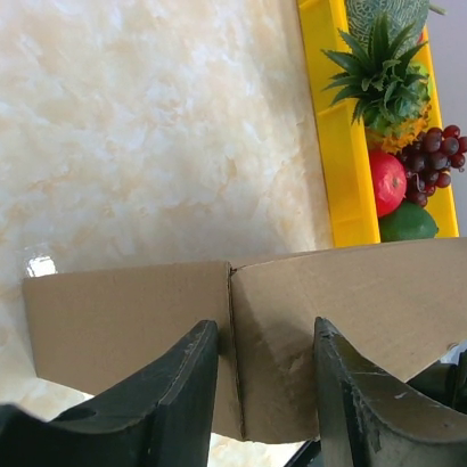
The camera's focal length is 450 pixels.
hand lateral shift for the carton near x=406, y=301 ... Right by 2.4 inches
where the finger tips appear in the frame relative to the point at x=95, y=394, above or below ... Above
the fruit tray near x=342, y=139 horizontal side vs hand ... Right
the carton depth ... 7.5 inches
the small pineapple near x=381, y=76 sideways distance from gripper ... Right by 4.2 inches
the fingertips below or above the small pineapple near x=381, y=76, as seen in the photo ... Below
